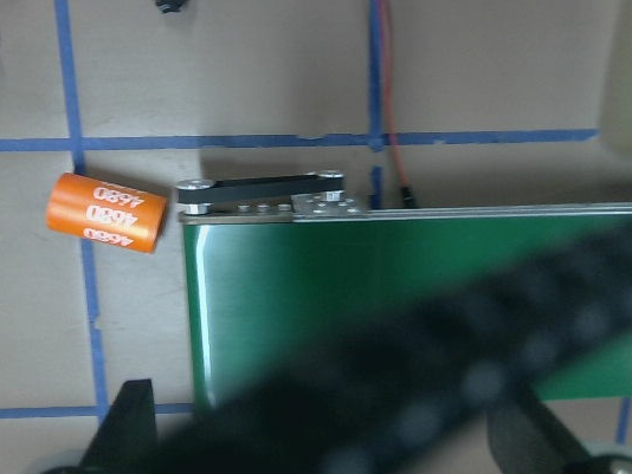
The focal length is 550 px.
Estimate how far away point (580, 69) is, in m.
0.441
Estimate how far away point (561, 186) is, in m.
0.460
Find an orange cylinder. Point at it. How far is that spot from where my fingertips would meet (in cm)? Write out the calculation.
Where the fingertips would meet: at (316, 389), depth ≈ 16.0 cm
Orange cylinder: at (90, 208), depth ≈ 40.6 cm
Forward = object depth - fingertip depth = 40.6 - 16.0 = 24.6 cm
Right of the fingertips ≈ -14.8 cm
Down from the fingertips ≈ -4.6 cm
Distance = sqrt(forward^2 + right^2 + down^2) = sqrt(24.6^2 + (-14.8)^2 + (-4.6)^2) = 29.1 cm
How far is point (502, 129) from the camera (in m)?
0.448
